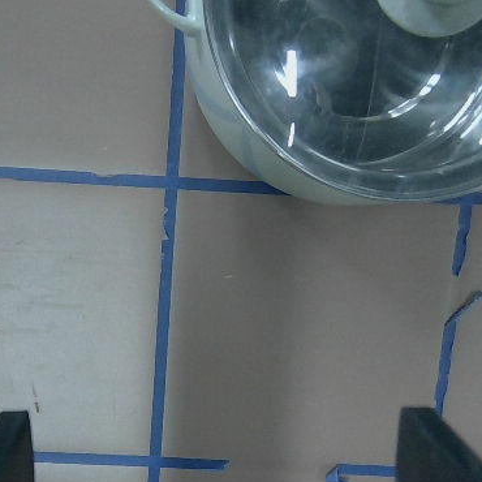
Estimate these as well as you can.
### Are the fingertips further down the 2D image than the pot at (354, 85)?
yes

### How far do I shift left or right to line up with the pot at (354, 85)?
11.0 centimetres to the right

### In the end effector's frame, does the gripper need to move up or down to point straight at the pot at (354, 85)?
up

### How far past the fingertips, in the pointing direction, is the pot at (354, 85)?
29.6 centimetres

